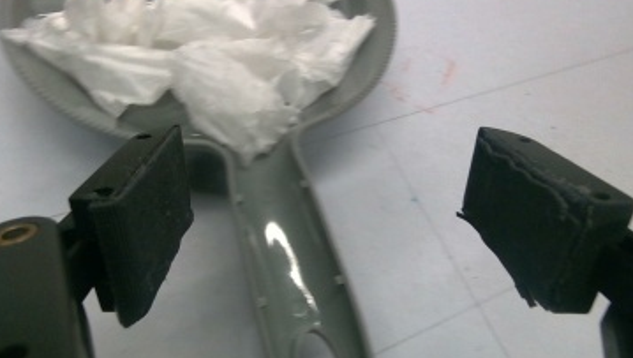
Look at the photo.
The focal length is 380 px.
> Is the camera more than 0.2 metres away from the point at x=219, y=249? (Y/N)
N.
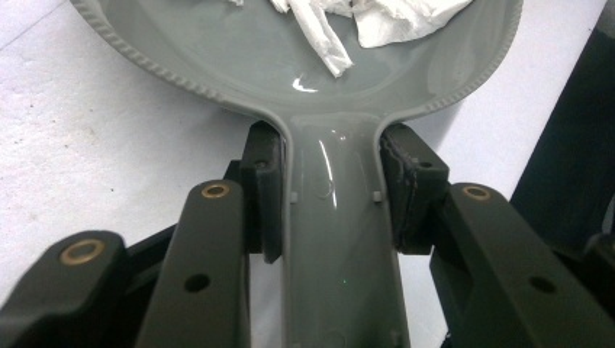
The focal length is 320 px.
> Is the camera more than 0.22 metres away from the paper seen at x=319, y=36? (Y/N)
N.
